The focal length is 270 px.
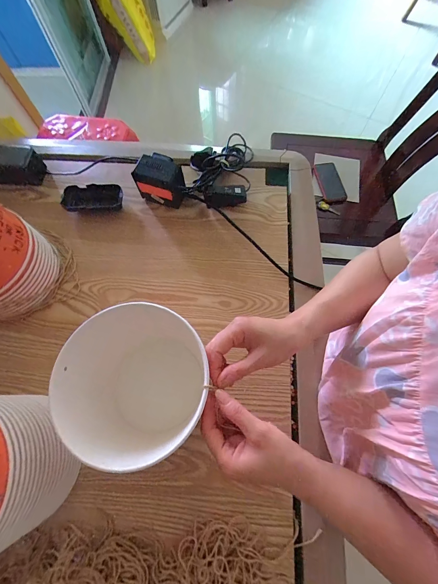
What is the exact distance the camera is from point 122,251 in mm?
483

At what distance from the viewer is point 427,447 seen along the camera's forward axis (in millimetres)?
238

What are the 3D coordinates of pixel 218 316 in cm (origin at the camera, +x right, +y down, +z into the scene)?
(0.0, 4.0, 43.5)

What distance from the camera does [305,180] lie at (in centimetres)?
55.6

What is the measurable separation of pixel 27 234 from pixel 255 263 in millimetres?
371

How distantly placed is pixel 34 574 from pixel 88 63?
246.7 cm

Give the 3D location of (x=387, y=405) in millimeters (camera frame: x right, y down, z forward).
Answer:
(183, 124, 290)

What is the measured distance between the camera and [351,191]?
912mm

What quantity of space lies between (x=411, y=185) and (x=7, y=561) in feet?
3.988

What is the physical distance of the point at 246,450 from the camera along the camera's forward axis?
0.844ft

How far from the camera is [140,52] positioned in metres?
2.088

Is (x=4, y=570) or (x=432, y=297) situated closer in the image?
(x=432, y=297)

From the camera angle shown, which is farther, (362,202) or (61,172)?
(362,202)

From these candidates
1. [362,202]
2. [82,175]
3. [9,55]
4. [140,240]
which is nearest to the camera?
[140,240]

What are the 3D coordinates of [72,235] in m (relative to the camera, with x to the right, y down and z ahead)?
(-0.268, -0.103, 0.490)

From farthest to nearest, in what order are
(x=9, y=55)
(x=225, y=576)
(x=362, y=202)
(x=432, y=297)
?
(x=9, y=55) → (x=362, y=202) → (x=225, y=576) → (x=432, y=297)

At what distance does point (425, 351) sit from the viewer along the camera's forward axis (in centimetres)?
25.0

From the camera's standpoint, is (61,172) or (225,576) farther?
(61,172)

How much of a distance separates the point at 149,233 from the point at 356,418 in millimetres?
433

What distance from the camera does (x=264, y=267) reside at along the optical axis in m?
0.461

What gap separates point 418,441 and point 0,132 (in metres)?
1.310

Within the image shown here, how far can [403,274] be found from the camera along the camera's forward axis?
310mm
